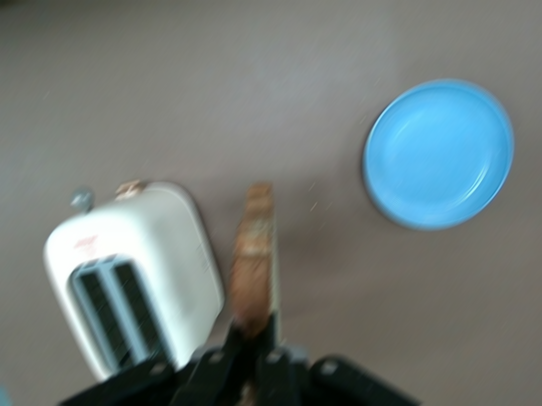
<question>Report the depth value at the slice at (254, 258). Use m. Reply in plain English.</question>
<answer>About 0.143 m from the camera.</answer>
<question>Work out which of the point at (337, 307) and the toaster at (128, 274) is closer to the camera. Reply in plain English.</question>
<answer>Closer: the toaster at (128, 274)</answer>
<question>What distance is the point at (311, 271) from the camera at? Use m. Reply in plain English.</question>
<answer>I'd estimate 0.516 m.</answer>
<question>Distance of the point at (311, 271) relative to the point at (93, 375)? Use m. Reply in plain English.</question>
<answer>The distance is about 0.431 m.</answer>
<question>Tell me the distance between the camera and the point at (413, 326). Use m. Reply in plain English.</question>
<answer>Maybe 0.530 m.</answer>
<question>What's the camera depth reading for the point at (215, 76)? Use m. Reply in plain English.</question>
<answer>That's 0.458 m.</answer>
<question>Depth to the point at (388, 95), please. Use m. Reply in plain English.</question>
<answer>Maybe 0.454 m.</answer>
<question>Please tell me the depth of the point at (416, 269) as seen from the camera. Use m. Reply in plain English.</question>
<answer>0.508 m from the camera.</answer>
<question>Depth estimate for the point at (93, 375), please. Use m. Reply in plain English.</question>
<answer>Around 0.576 m.</answer>
